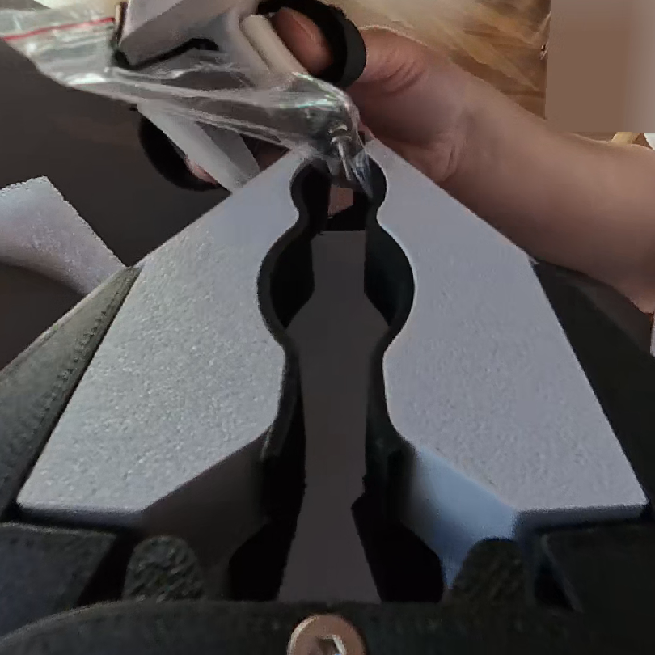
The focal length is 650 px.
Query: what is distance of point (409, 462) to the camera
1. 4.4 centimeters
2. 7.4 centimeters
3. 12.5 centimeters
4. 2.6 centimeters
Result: 2.
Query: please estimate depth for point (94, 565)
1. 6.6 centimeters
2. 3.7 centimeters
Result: 1.
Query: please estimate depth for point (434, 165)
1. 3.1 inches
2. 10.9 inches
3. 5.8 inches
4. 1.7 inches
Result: 2.
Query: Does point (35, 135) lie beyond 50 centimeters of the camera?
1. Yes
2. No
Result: 2.
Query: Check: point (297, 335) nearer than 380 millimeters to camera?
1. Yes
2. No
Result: 1.
